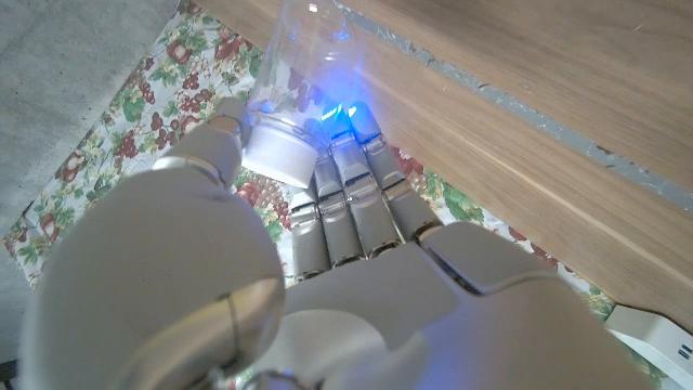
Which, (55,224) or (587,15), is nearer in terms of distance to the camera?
(587,15)

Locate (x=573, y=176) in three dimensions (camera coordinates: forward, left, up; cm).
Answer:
(25.5, -24.4, 2.4)

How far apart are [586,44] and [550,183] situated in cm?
17.0

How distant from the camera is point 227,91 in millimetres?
653

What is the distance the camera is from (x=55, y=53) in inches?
25.40

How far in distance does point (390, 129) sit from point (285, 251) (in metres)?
0.317

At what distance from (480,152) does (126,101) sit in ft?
3.125

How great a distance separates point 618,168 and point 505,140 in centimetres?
9.5

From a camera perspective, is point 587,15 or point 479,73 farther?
point 479,73

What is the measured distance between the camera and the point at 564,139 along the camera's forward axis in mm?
227

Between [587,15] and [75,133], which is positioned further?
[75,133]

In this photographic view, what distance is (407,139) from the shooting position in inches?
18.06

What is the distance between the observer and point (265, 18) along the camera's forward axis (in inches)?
18.54

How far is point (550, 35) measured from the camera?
17.0 cm

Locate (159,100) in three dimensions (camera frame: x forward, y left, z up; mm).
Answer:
(702, 525, 267)

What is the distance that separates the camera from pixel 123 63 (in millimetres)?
744

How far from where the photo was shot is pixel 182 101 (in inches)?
26.86

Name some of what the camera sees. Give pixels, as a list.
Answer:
- clear bottle [298, 65]
